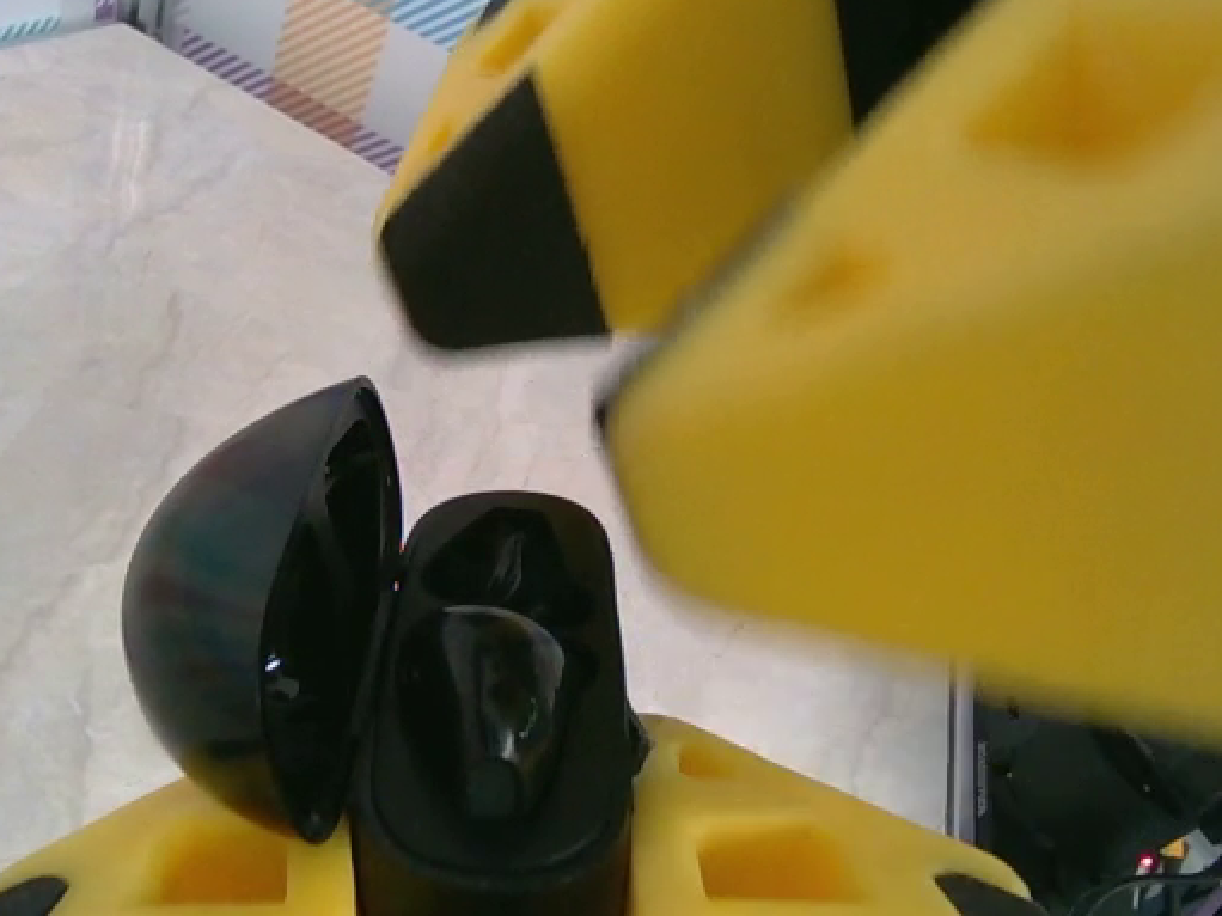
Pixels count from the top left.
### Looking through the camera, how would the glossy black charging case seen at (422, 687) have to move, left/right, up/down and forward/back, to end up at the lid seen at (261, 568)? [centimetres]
1.0 cm to the left, 1.0 cm up, 0.7 cm back

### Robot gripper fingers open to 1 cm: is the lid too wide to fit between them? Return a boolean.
true

